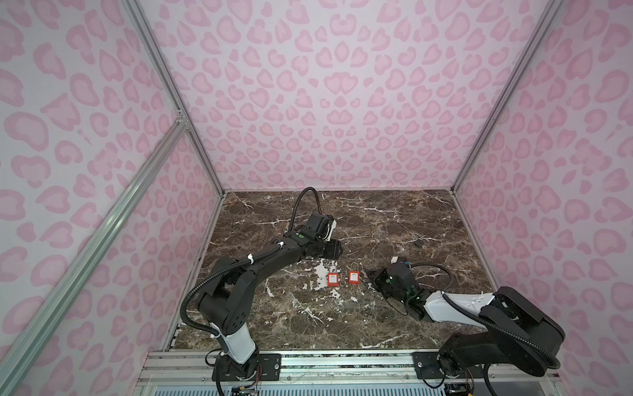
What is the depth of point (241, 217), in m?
1.125
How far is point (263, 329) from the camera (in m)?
0.822
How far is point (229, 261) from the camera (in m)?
0.499
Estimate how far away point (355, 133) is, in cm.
103.8
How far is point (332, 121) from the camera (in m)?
1.001
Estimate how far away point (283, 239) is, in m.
0.639
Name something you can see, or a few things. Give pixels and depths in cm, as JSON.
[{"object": "aluminium base rail", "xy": [352, 368], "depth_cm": 75.9}]
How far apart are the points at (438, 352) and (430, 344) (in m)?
0.109
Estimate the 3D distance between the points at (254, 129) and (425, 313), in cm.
89.9
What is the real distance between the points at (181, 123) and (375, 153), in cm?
78.4
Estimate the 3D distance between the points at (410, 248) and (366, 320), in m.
0.354
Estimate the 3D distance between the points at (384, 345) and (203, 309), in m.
0.577
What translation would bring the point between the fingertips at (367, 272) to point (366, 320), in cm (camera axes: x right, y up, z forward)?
-1.7, -14.7, -6.6
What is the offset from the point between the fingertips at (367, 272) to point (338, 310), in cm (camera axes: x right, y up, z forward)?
-11.1, -12.1, -4.4
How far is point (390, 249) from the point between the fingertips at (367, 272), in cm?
17.3
